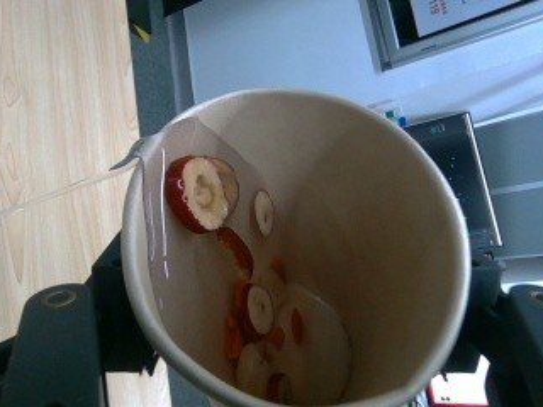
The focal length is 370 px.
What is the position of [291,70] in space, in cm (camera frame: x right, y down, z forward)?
(7.8, -55.0, 152.8)

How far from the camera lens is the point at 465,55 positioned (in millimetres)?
1285

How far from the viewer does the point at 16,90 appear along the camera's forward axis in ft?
1.16

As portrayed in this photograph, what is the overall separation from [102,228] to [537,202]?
1.99 meters

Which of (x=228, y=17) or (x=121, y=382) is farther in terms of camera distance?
(x=228, y=17)

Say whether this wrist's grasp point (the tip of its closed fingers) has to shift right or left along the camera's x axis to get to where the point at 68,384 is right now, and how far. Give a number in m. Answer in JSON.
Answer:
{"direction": "left", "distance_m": 0.028}

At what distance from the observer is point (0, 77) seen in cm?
34.0

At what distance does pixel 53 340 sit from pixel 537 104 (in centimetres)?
211.8

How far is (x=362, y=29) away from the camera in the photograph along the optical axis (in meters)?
1.42

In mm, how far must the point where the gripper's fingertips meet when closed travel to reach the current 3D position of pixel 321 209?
16

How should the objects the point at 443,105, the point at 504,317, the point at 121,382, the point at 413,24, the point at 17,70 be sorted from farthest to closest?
the point at 443,105
the point at 413,24
the point at 121,382
the point at 17,70
the point at 504,317

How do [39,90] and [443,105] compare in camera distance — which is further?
[443,105]

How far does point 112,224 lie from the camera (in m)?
0.44

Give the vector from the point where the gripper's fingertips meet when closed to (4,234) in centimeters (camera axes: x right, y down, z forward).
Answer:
(-24.2, 2.2, 20.2)

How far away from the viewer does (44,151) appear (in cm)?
37.0

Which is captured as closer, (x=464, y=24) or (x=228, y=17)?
(x=464, y=24)

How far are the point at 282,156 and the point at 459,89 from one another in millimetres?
1516

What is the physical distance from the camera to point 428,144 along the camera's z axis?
1730 mm

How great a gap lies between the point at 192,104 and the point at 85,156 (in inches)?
53.79

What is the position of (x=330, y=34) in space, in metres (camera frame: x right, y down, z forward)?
(0.228, -0.664, 1.464)

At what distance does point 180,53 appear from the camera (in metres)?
1.75

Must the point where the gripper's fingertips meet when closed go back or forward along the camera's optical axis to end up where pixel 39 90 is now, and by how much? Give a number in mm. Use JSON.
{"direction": "forward", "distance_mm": 264}

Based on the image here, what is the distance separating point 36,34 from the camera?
15.18 inches

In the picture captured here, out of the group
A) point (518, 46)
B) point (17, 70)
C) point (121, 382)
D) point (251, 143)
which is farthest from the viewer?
point (518, 46)

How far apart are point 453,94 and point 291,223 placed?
5.068ft

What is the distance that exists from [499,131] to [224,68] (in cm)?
135.6

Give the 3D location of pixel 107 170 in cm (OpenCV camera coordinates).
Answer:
(-20.4, -4.1, 44.6)
